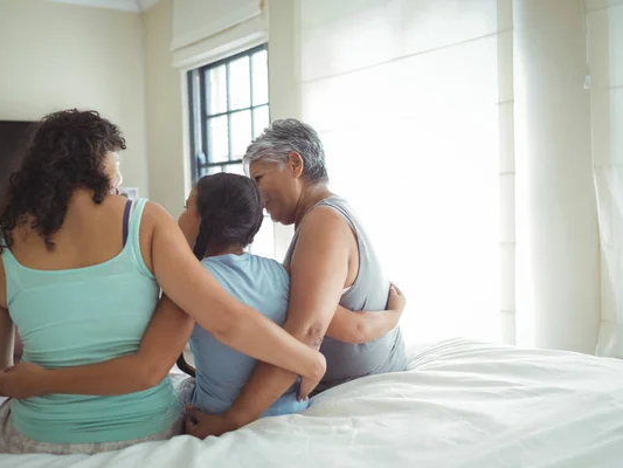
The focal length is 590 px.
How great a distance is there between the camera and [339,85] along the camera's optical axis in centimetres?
310

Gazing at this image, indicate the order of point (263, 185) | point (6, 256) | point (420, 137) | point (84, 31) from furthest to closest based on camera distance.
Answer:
point (84, 31) > point (420, 137) > point (263, 185) > point (6, 256)

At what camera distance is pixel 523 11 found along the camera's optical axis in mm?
2209

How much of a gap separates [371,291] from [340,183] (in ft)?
5.39

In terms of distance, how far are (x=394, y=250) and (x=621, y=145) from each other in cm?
111

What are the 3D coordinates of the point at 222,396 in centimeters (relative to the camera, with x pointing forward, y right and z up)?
(131, -20, -36)

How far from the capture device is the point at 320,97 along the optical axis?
324 cm

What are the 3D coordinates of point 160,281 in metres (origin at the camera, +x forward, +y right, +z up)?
(1.12, -0.29, -0.09)

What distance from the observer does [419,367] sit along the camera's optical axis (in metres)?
1.55

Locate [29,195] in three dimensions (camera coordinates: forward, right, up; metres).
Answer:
(1.12, -0.54, 0.07)

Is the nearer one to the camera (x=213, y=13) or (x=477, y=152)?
(x=477, y=152)

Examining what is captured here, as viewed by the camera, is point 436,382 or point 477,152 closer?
point 436,382

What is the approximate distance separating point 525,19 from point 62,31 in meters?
3.92

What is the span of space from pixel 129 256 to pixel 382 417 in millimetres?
576

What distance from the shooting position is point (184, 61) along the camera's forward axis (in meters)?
4.48

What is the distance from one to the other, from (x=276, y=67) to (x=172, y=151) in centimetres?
156

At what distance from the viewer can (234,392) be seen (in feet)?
4.27

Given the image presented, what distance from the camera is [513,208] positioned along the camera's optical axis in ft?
7.53

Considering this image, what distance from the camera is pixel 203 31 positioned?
418 cm

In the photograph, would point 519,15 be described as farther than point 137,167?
No

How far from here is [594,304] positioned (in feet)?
6.93

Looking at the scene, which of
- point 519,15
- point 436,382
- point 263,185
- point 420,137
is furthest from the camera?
point 420,137

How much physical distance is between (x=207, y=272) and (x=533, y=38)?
66.2 inches
